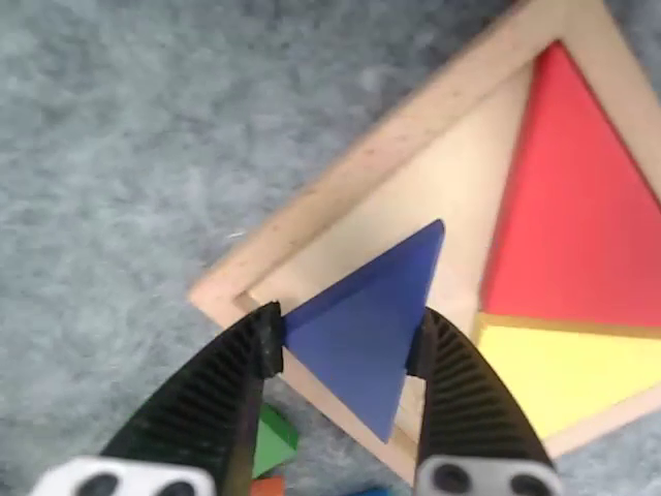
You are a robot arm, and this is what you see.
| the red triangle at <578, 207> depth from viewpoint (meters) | 0.122 |
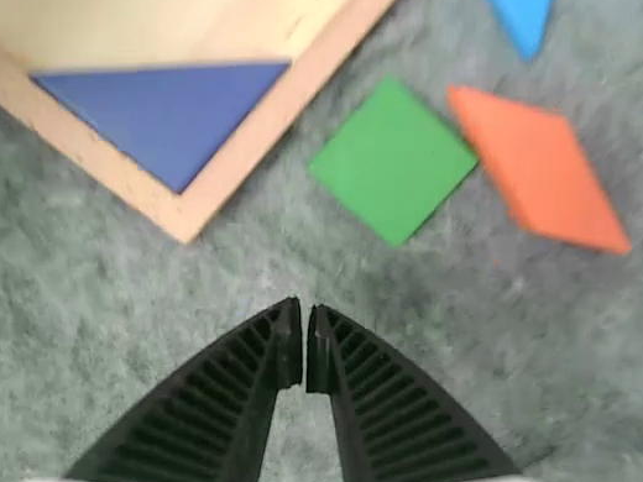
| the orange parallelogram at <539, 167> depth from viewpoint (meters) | 0.160 |
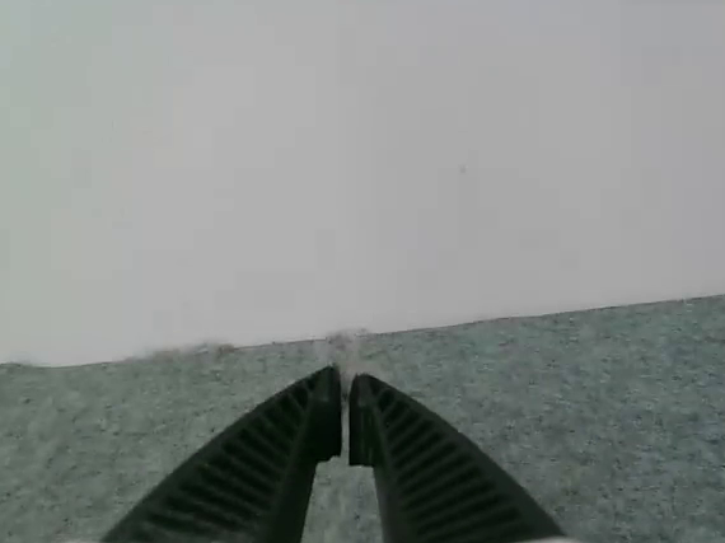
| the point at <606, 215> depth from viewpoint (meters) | 0.398 |
